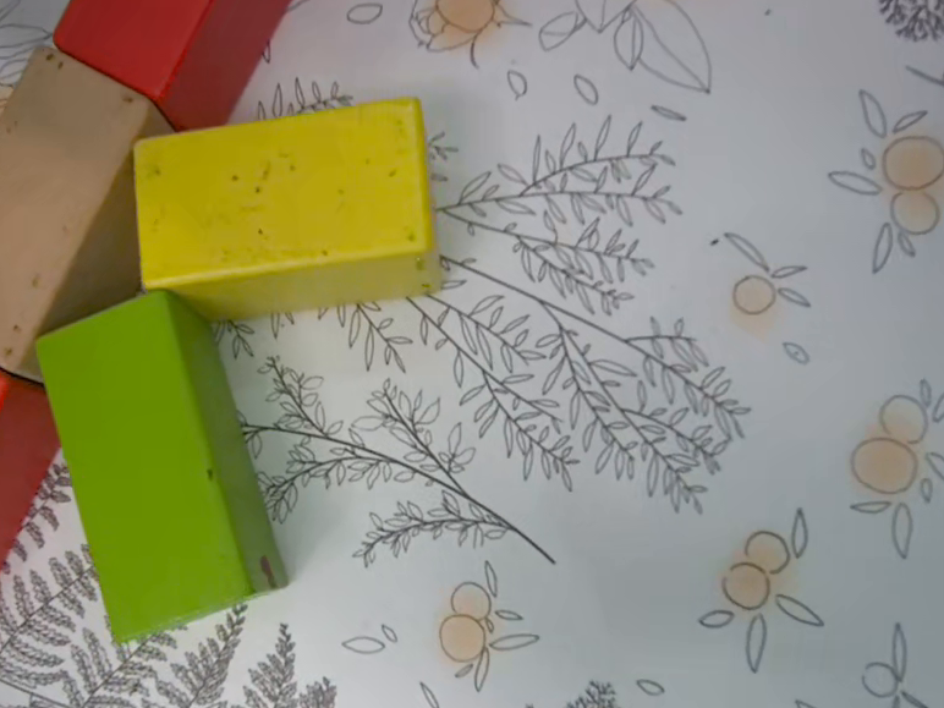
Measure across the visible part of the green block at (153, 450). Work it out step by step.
Physical size ≈ 6.1 cm
Opposite edges: (111, 308), (203, 615)
Apparent size = √((203 − 111)² + (615 − 308)²) = 320 px
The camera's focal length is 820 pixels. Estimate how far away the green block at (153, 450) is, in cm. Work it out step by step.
Depth = focal length × physical size / apparent size = 820 × 6.1 / 320 = 15.6 cm
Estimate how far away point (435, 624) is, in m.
0.18
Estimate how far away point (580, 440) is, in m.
0.18
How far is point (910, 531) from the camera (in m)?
0.17
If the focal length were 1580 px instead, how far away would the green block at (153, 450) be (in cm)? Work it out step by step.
Depth = focal length × physical size / apparent size = 1580 × 6.1 / 320 = 30.1 cm
